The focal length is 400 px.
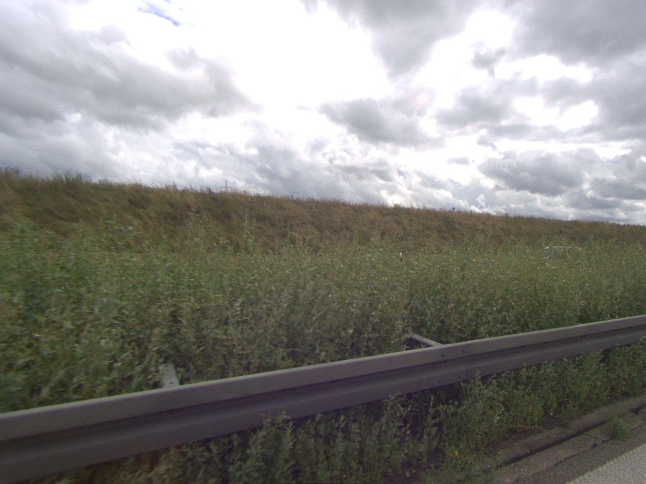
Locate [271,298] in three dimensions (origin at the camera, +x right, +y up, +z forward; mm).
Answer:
(-359, -381, 2767)

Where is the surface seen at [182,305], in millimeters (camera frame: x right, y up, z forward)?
(-919, -400, 2586)

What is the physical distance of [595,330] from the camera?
4.17 m

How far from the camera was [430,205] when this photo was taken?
37721 mm

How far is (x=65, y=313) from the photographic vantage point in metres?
2.26

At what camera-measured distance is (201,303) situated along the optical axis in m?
2.89

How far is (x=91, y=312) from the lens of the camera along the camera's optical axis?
7.45 ft

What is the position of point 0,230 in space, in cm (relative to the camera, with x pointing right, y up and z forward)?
(-226, 7, 277)

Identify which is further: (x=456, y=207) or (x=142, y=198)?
(x=456, y=207)

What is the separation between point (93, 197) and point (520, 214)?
144ft

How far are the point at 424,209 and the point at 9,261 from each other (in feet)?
121

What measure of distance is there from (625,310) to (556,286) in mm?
1514

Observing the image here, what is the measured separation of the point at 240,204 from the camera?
88.6ft

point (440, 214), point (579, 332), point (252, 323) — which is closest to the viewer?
point (252, 323)

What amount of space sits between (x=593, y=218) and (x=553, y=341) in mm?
62301

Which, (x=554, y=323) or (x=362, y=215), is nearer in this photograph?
(x=554, y=323)

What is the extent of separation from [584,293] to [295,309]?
3.47 metres

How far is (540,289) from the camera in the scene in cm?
391

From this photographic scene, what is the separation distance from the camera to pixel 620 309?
457 cm

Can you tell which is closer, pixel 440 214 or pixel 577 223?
pixel 440 214

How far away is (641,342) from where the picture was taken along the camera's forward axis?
4.65 m

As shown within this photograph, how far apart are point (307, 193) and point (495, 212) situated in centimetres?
2387

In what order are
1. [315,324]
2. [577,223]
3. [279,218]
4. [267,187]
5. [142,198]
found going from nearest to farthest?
[315,324] → [142,198] → [279,218] → [267,187] → [577,223]
